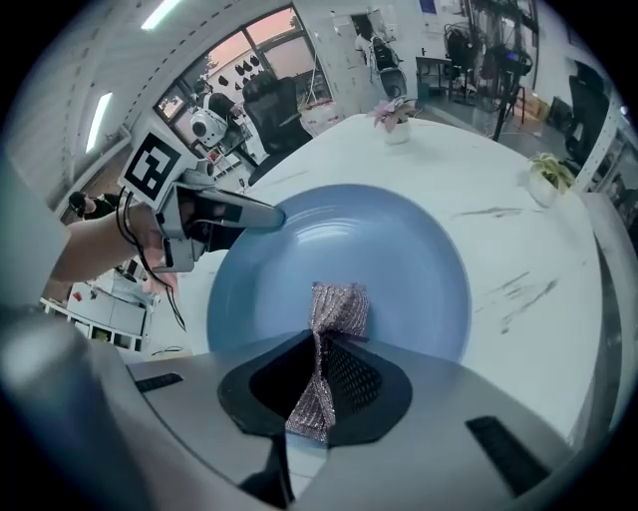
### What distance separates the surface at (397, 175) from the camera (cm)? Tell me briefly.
The surface at (397, 175) is at a depth of 19.7 centimeters.

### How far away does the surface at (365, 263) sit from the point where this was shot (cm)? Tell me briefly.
From the viewpoint of this photo, the surface at (365, 263) is 15.2 centimeters away.

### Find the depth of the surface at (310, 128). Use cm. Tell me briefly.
The surface at (310, 128) has a depth from the camera of 225.7 centimeters.

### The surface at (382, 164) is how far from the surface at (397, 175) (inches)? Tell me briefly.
The real-world distance between the surface at (397, 175) and the surface at (382, 164) is approximately 1.6 inches.

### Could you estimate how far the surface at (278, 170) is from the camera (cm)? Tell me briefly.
Relative to the camera, the surface at (278, 170) sits at a depth of 32.2 centimeters.

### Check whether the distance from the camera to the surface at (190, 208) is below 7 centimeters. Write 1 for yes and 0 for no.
0

